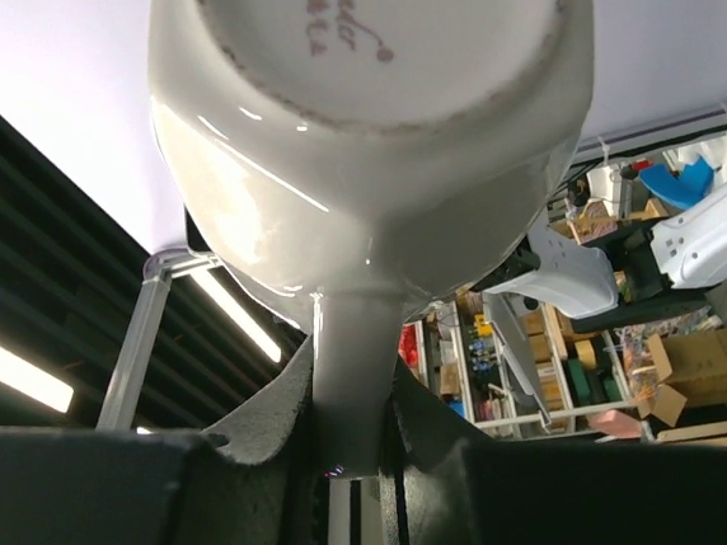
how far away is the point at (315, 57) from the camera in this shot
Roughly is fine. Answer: Estimated at 8 cm.
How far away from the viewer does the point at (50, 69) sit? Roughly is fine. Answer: Depth: 58 cm.
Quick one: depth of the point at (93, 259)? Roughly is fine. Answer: Approximately 216 cm.
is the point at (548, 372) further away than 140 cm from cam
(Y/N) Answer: Y
